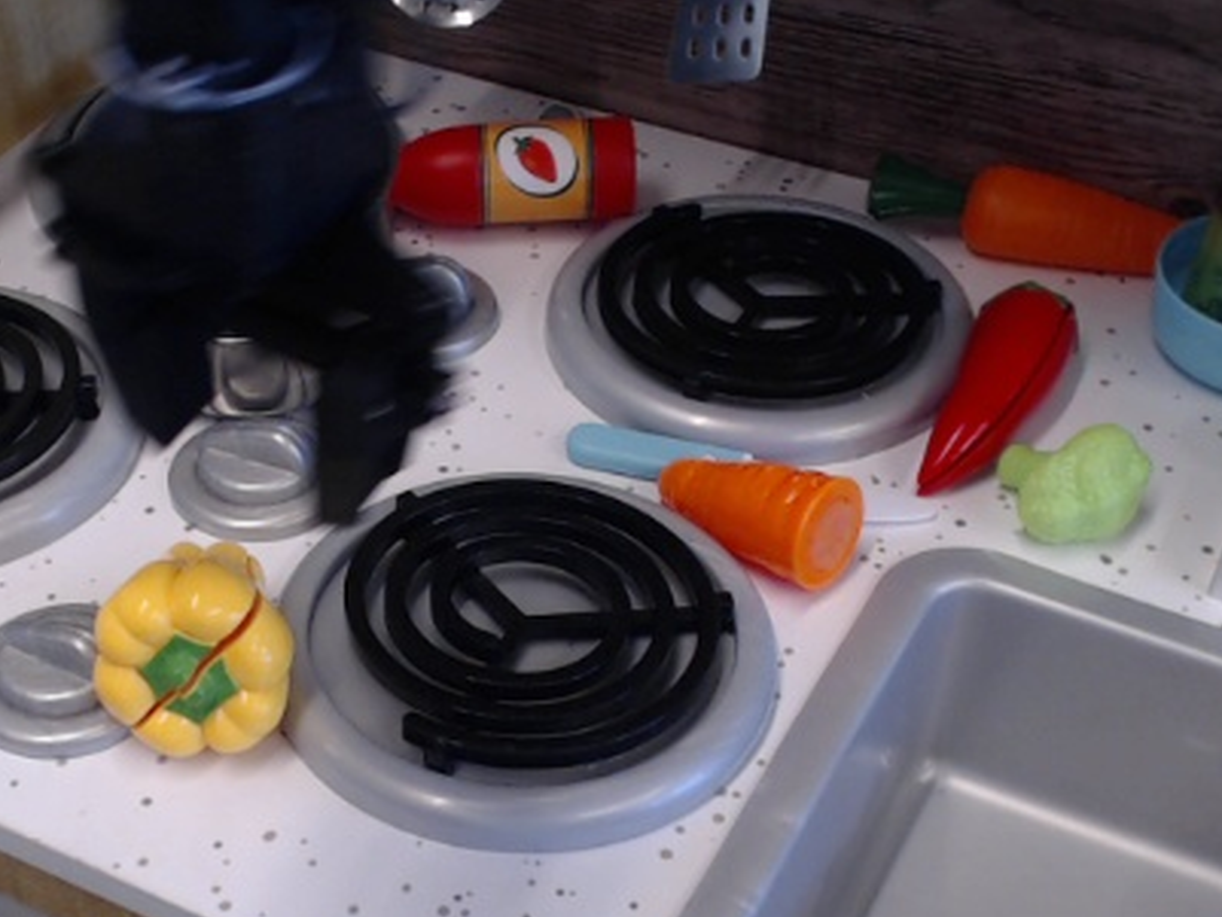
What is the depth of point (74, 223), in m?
0.403
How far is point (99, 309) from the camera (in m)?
0.399
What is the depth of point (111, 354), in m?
0.408
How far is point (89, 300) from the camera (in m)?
0.398
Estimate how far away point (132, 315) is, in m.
0.406
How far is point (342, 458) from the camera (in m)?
0.391
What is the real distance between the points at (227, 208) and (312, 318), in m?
0.035
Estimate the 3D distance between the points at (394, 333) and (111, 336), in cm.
6.9
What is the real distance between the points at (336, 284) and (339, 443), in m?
0.035
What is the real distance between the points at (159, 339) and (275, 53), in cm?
9.7
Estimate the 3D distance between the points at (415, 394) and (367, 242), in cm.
3.2
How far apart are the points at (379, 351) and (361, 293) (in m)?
0.014
